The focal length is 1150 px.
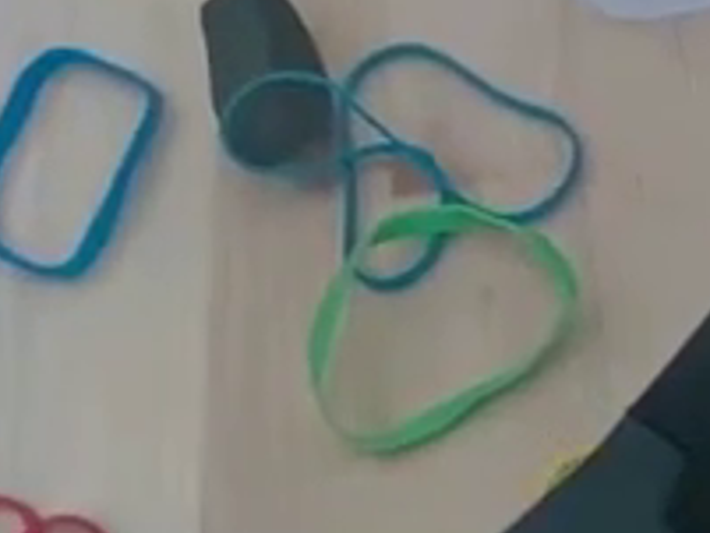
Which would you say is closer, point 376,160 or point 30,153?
point 376,160

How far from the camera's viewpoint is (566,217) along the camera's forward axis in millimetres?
265

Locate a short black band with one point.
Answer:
(256, 61)

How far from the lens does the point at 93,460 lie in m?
0.287

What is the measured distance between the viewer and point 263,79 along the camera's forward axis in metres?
0.283

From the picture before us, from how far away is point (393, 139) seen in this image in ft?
0.948

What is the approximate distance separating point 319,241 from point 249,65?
1.82 inches

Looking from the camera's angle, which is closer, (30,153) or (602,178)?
(602,178)

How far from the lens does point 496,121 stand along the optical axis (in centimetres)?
28.1

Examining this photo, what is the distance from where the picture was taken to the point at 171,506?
276mm

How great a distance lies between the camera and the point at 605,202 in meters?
0.263

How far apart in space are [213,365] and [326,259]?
3.5 centimetres

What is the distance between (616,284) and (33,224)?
0.152 meters

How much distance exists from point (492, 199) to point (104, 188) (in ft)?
0.336

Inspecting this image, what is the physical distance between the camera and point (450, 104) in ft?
0.943

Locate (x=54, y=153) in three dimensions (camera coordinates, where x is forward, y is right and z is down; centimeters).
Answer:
(32.5, -7.5, -3.0)

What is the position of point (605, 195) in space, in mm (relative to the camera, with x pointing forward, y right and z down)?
(264, 58, -16)

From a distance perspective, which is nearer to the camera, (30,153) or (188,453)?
(188,453)
